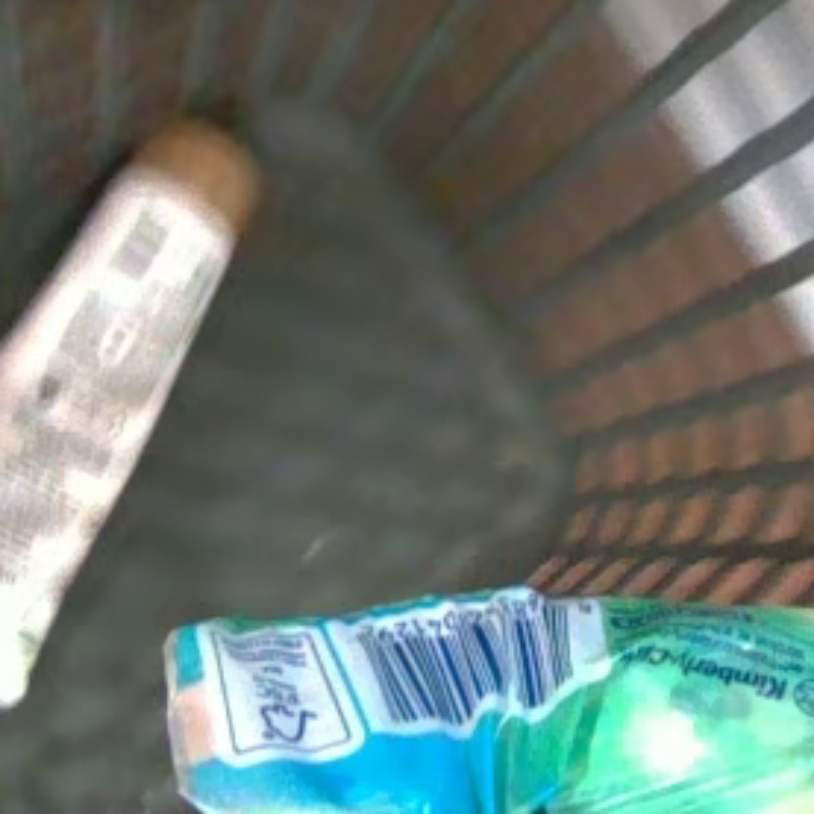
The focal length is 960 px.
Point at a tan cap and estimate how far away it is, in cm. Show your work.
Position in the image: (189, 151)
Endpoints: (156, 135), (256, 197)
Span in the image = √((256 - 156)² + (197 - 135)²) = 118 px
Real span ≈ 4.2 cm
Depth = focal length × real span / span in the image = 960 × 4.2 / 118 = 34.2 cm
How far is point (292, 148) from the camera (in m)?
0.401
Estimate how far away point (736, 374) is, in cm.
33.4
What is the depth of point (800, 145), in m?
0.271
